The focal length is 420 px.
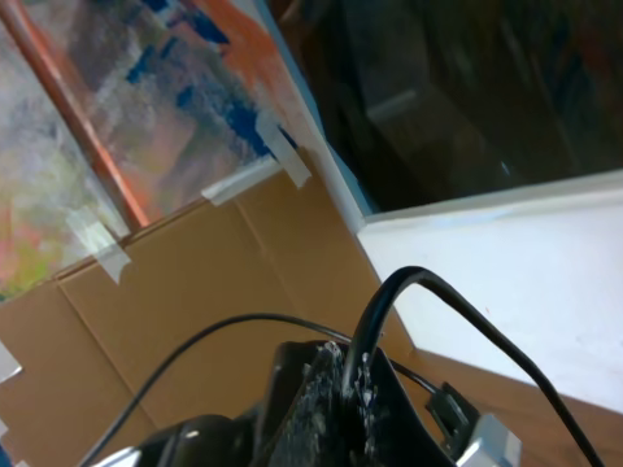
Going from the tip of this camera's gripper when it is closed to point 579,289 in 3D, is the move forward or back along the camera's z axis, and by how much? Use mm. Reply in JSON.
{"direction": "forward", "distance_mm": 475}

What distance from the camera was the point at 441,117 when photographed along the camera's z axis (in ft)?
2.463

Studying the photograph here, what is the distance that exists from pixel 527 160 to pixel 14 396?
104.0cm

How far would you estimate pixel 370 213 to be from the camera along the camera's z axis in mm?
1085

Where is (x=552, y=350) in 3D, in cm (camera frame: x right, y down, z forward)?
(40.8, 19.9, 68.1)

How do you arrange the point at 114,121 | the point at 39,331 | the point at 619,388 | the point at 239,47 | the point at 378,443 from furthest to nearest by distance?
the point at 239,47 > the point at 114,121 > the point at 39,331 > the point at 619,388 > the point at 378,443

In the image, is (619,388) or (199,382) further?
(199,382)

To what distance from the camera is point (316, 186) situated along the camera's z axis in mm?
1054

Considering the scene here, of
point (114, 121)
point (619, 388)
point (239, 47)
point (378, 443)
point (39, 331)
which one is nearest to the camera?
point (378, 443)

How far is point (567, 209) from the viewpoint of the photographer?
52.7 cm

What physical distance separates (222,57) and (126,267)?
0.519 metres

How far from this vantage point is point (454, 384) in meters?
0.897

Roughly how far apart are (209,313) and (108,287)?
0.687 ft

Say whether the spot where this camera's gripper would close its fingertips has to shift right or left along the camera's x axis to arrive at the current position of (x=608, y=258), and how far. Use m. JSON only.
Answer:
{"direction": "right", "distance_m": 0.374}

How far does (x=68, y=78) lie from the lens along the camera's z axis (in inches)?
34.93

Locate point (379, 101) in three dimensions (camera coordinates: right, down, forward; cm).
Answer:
(14.2, -27.3, 86.1)

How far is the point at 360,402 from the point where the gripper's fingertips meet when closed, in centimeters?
2.5

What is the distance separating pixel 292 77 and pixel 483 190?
21.98 inches

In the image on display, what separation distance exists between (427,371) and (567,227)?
22.39 inches

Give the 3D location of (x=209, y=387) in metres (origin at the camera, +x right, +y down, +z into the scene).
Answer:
(-0.221, 0.338, 0.943)

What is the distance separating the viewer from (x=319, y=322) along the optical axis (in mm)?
1035

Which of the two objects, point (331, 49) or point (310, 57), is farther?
point (310, 57)

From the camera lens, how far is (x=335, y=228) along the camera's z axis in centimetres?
106.5

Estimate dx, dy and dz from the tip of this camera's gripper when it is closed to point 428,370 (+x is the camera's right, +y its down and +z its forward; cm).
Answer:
(27.6, 29.4, 89.8)

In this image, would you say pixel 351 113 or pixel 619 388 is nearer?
pixel 619 388

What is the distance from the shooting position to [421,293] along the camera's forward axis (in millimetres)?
955

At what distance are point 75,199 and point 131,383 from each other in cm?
39.2
